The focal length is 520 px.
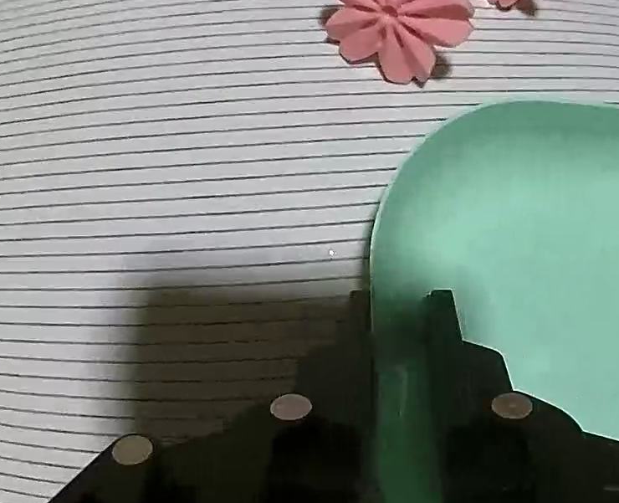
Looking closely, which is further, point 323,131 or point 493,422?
point 323,131

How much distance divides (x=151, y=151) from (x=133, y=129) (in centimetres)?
1.0

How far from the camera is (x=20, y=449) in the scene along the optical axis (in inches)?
4.87

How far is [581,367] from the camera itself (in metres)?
0.125

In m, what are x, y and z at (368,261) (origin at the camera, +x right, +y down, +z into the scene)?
(0.015, 0.003, 0.135)

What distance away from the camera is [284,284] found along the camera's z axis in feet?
0.437

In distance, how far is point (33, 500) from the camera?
0.120 metres

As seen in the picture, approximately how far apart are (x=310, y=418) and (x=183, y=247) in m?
0.070

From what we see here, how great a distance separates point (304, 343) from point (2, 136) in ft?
0.378

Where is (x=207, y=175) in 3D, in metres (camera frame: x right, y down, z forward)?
(-0.028, -0.020, 0.140)

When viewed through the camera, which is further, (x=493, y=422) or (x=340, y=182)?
(x=340, y=182)

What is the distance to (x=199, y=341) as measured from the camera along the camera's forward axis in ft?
0.427

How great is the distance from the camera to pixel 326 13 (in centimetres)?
15.2

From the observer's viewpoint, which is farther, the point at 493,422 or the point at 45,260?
the point at 45,260

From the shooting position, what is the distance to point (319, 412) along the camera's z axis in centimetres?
8.1

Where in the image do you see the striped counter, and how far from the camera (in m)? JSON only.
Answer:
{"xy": [26, 136], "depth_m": 0.144}

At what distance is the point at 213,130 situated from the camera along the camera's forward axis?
0.470 ft

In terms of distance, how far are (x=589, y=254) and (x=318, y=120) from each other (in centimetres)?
8.6
